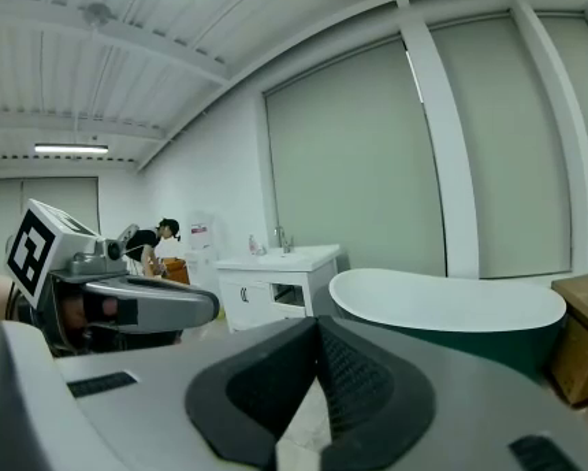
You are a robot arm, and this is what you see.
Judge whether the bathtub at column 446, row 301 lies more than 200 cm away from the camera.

no

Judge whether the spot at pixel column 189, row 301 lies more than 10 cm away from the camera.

yes

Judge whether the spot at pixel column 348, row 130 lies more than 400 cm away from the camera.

no

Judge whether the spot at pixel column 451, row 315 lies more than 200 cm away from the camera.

no

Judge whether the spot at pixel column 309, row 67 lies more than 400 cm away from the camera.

no

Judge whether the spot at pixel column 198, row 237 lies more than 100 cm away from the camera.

yes

